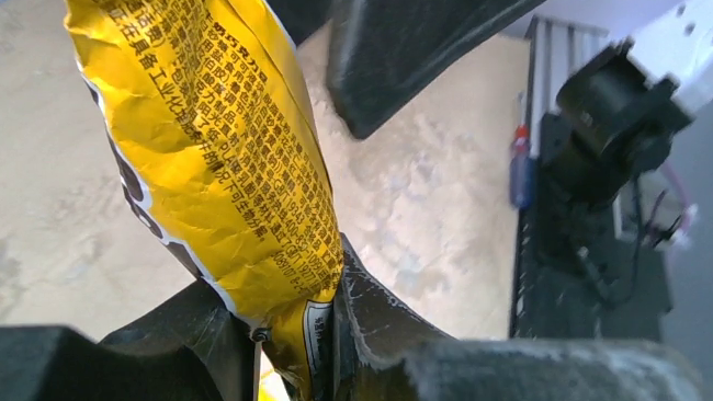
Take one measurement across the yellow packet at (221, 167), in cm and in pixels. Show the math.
True size ≈ 3.5 cm
Edges: (128, 200), (315, 134)
Size in the image = √((315 - 128)² + (200 - 134)²) = 198 px
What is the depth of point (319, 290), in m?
0.092
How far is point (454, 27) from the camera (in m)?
0.093
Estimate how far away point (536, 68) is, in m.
0.593
